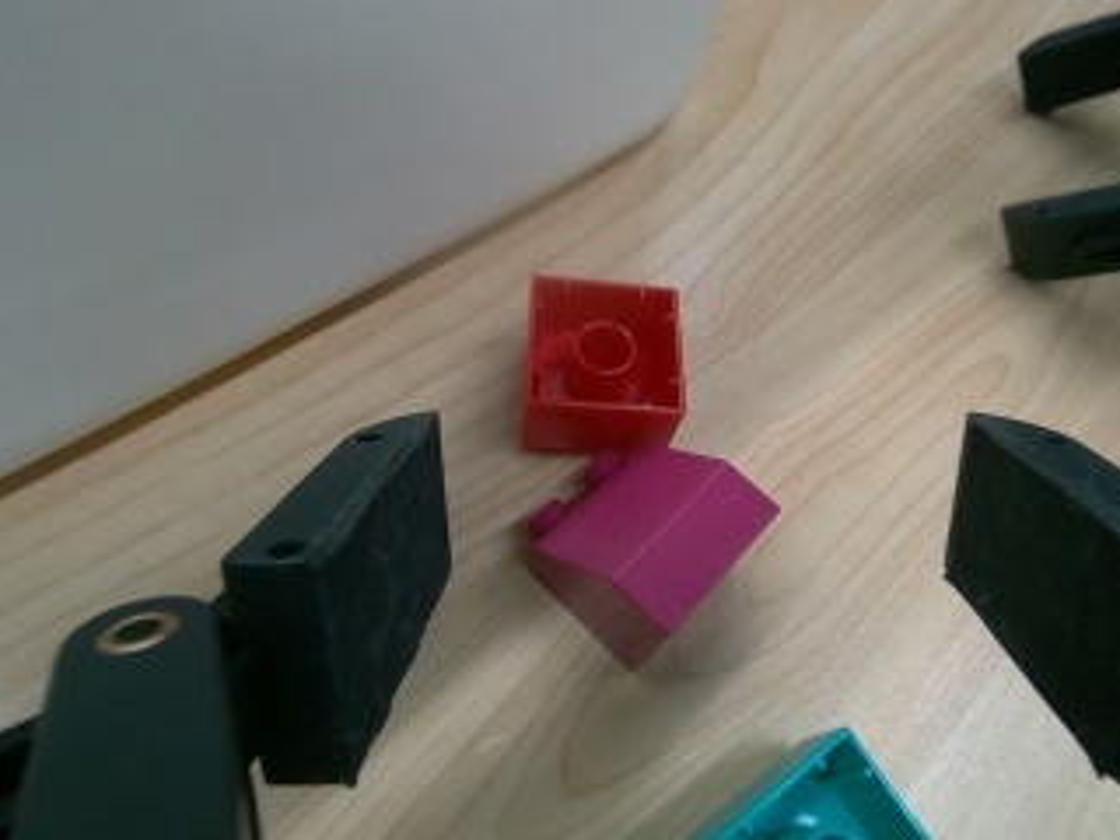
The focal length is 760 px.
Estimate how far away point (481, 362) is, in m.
0.173
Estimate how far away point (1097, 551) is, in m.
0.073
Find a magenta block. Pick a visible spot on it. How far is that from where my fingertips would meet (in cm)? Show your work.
Where the fingertips would meet: at (692, 471), depth: about 11.4 cm
Magenta block: at (638, 547), depth: about 12.6 cm
Ahead = object depth - fingertip depth = 12.6 - 11.4 = 1.2 cm
Right of the fingertips: about -0.8 cm
Down from the fingertips: about 1.3 cm
Straight-line distance = sqrt(ahead^2 + right^2 + down^2) = sqrt(1.2^2 + (-0.8)^2 + 1.3^2) = 1.9 cm
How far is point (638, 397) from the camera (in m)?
0.162
